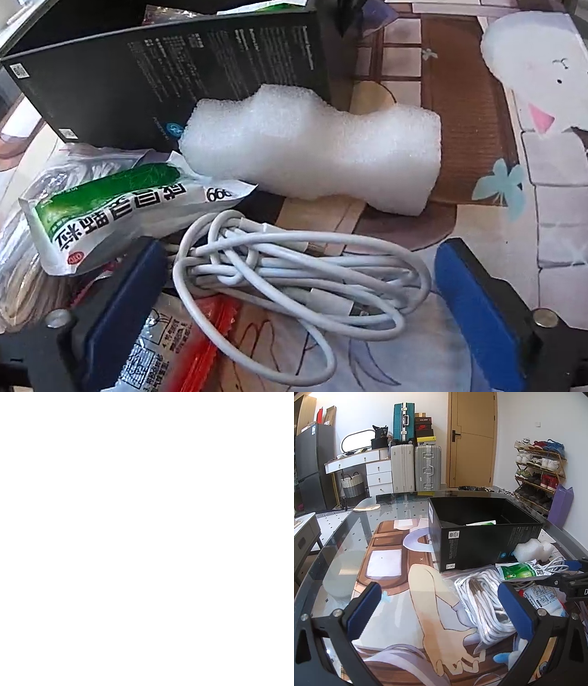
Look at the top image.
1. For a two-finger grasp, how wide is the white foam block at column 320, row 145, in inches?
1.4in
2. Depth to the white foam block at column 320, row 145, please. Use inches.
4.6in
